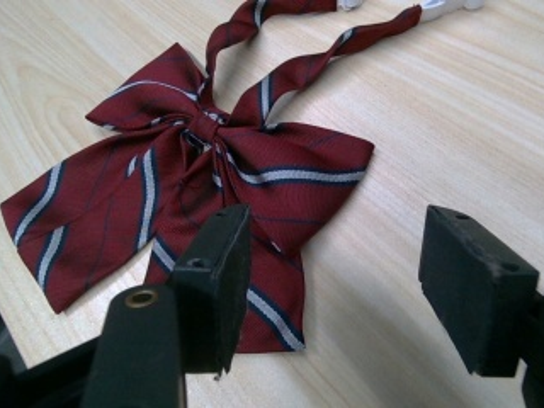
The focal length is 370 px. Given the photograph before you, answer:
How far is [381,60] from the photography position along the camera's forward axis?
0.168 metres

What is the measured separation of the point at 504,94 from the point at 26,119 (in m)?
0.235

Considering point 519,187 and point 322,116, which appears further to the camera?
point 322,116

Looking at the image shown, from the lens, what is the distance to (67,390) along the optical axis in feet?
0.213

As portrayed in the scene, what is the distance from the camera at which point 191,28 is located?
0.207m

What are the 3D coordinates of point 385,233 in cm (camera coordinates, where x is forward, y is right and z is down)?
(13.5, 4.2, 1.1)

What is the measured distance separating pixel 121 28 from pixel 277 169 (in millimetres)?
150

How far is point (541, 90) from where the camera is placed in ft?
0.468

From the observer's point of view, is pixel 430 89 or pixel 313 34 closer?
pixel 430 89

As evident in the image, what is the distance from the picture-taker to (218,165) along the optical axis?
0.148 meters

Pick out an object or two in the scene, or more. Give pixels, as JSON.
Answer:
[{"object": "bow tie", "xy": [196, 170]}]

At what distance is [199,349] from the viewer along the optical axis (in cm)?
7.3

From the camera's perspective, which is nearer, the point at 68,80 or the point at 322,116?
the point at 322,116

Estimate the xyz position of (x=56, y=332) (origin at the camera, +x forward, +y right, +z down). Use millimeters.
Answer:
(151, -84, 50)

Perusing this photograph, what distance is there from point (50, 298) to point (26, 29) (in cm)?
18.1

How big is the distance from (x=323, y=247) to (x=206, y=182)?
0.181 feet

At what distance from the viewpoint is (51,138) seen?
0.196 meters

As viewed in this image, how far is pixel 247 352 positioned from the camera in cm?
12.8
